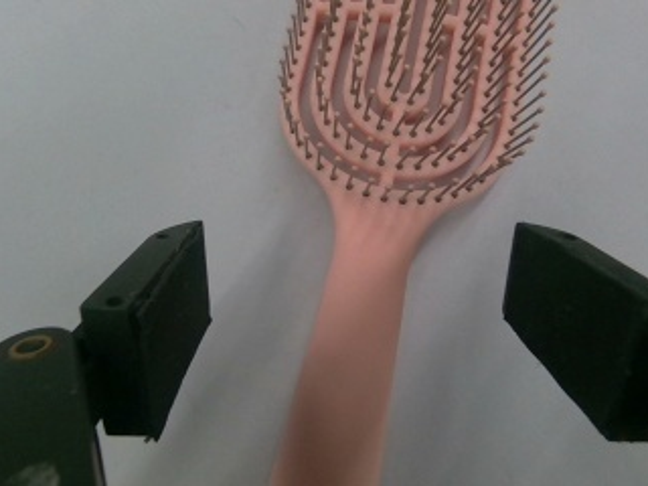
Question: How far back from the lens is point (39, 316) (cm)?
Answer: 13.8 centimeters

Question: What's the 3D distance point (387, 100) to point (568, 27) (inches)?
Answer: 2.7 inches

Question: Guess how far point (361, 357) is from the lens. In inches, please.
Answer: 4.7 inches

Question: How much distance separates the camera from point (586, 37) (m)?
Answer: 0.143 meters

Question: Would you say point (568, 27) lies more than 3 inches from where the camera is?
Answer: yes

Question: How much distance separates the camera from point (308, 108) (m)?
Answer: 0.135 meters

